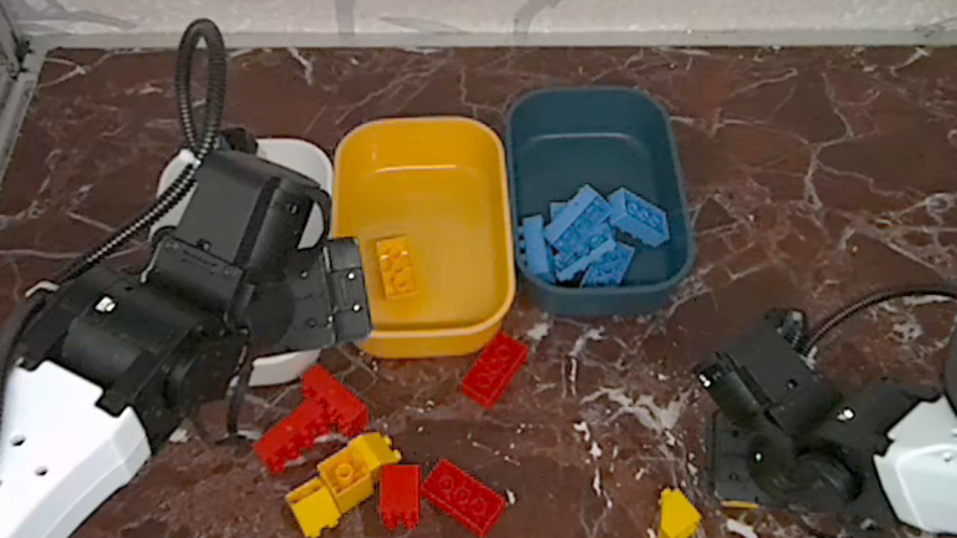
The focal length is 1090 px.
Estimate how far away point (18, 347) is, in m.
0.51
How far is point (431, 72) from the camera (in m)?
1.21
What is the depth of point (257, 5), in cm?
124.1
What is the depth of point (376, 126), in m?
1.08
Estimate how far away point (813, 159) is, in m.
1.13
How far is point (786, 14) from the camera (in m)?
1.26
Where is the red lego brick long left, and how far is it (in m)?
(285, 442), 0.903 m
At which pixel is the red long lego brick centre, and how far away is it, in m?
(450, 487), 0.889 m
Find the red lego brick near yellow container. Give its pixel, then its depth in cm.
(505, 355), 96.1 cm
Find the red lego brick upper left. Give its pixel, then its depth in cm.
(328, 407), 91.9 cm
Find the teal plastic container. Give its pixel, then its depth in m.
(564, 140), 1.132 m
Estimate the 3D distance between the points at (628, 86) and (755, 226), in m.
0.21
